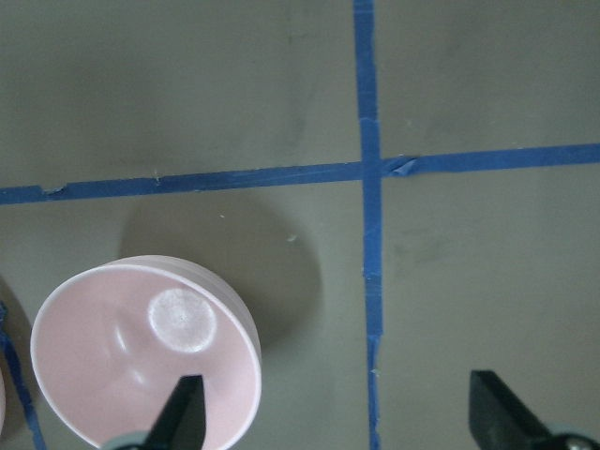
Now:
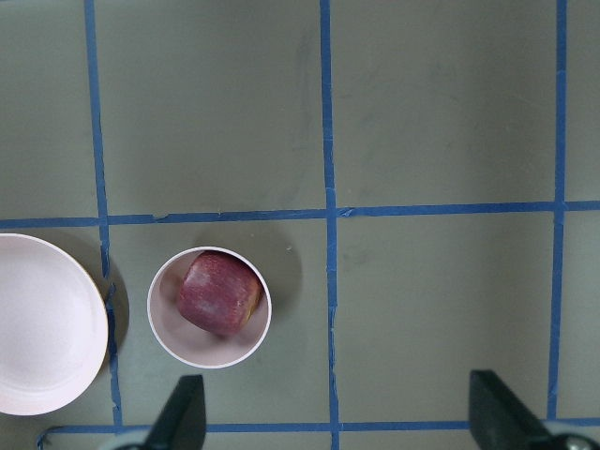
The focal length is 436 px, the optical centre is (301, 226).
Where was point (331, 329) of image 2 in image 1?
[372, 370]
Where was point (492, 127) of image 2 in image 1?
out of view
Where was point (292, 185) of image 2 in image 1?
[292, 116]
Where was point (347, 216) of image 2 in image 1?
[403, 173]
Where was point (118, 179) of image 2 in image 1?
out of view
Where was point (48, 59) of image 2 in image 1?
out of view
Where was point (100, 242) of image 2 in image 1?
out of view
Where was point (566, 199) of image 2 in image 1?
out of view
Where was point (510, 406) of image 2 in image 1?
on the gripper
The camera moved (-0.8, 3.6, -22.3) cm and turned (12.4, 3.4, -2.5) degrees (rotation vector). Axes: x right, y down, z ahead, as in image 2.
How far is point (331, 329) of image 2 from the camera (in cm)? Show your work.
Same point in image 1: (372, 370)
Lens distortion: small
Corrected for the turn = (372, 370) rotated by (-12.4, -3.4, 2.5) degrees = (342, 486)
Parallax in y = 486 − 329 = 157 px
Pixels from centre = 486 − 226 = 260 px
Depth = (focal length × move down − pixels from centre × move ahead) / parallax = (436 × 3.6 − 260 × (-22.3)) / 157 = (1569.6 − (-5798)) / 157 = 7367.6 / 157 = 46.9 cm
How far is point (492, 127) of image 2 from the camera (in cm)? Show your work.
Same point in image 1: out of view, so can't triangulate
Depth ≈ 44.4 cm
